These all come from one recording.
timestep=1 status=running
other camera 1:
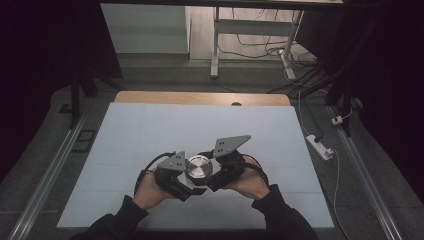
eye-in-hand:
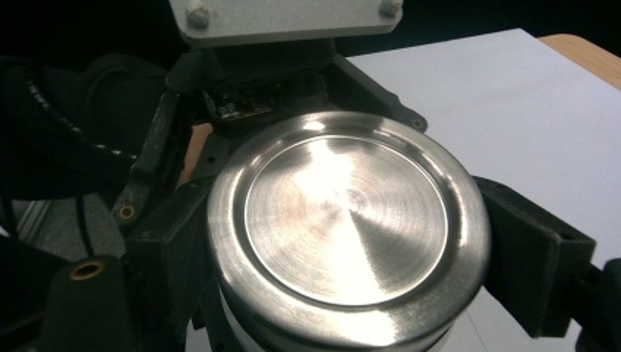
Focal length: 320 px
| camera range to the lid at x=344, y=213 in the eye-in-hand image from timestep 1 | 3.0in |
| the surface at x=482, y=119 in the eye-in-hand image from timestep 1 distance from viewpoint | 14.3in |
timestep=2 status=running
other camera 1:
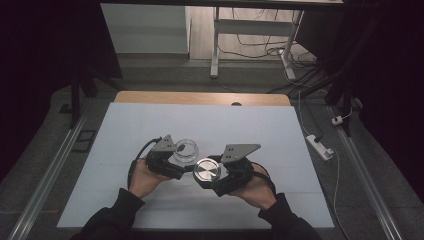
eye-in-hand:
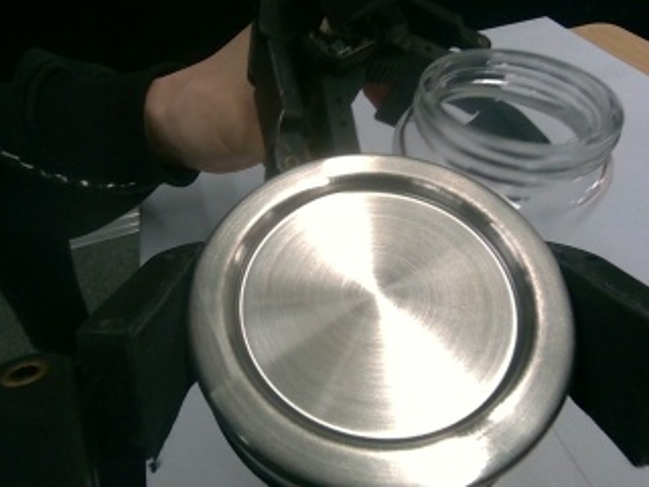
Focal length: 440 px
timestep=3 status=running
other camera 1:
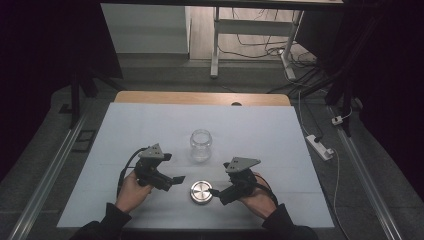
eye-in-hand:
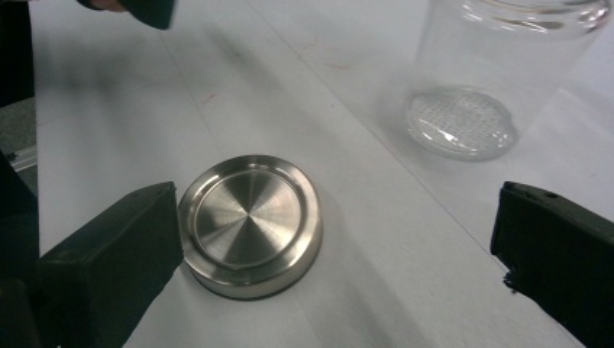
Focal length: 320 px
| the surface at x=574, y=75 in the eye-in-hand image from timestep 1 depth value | 16.0in |
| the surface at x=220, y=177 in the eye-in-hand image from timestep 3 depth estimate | 6.5in |
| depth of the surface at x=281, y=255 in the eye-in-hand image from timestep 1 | 2.7in |
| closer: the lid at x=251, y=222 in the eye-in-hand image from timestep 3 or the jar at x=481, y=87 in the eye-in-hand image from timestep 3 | the lid |
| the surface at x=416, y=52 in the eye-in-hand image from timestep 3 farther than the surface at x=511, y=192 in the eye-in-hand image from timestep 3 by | 7.0in |
